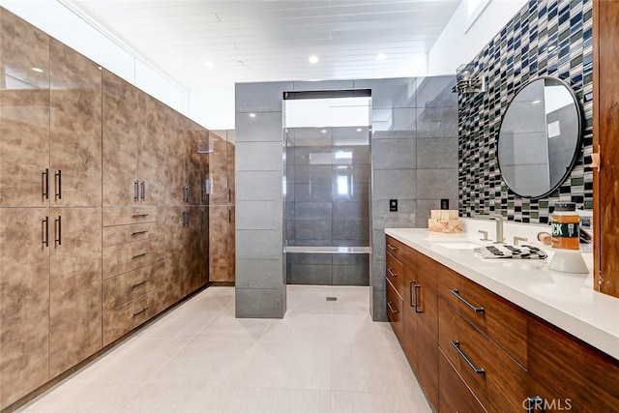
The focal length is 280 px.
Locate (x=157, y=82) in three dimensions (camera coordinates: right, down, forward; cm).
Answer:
(-215, -175, 390)

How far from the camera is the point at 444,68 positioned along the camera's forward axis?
117 inches

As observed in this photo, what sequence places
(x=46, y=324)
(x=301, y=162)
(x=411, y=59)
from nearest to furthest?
(x=46, y=324) < (x=411, y=59) < (x=301, y=162)

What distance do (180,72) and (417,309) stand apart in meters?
4.23

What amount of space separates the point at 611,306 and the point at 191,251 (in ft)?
12.2

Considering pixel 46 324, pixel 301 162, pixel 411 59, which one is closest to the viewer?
pixel 46 324

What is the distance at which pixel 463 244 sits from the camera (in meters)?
1.90

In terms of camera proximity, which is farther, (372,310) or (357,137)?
(357,137)

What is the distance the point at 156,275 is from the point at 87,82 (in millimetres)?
1832

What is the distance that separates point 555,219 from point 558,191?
1.53ft

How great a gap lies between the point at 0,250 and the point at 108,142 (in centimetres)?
108

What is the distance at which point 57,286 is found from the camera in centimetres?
183

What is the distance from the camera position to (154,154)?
287 centimetres

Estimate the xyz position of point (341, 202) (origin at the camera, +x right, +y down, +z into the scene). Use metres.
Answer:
(0.50, -0.06, 4.23)

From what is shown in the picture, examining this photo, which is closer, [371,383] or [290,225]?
[371,383]

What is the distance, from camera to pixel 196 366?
2078 millimetres

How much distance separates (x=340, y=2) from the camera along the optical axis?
8.46 feet

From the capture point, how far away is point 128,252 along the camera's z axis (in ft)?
8.20

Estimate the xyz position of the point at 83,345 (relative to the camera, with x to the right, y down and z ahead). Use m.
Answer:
(-1.65, 1.02, 2.02)

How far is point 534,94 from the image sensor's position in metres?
1.62

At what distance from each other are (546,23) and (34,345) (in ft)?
11.5

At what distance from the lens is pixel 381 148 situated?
2.85 m
